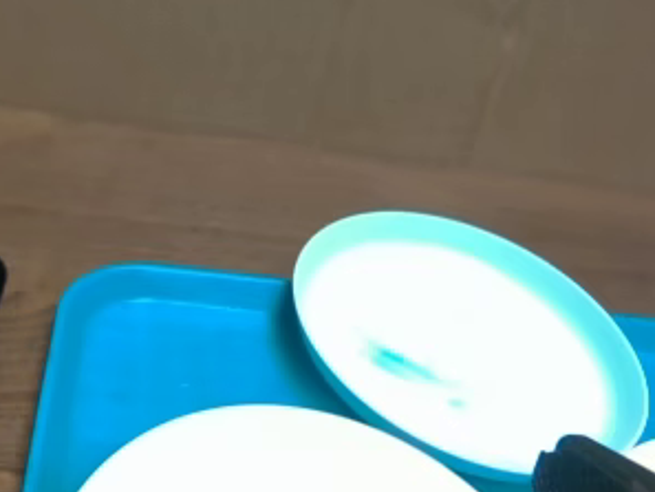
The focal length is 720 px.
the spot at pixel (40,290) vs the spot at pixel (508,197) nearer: The spot at pixel (40,290).
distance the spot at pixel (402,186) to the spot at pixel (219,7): 21cm.
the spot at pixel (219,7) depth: 56cm.
